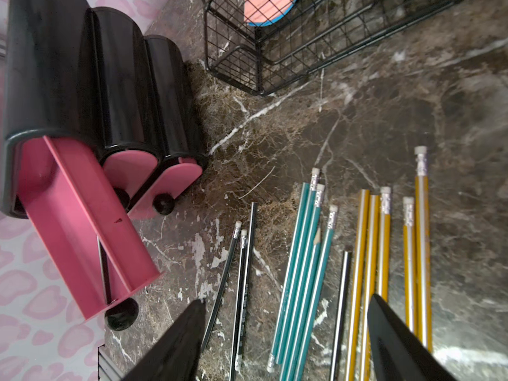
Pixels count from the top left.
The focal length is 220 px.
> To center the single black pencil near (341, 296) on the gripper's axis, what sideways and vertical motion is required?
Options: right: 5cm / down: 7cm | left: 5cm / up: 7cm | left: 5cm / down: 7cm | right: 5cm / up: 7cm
right: 5cm / down: 7cm
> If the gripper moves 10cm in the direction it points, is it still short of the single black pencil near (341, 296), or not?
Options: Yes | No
No
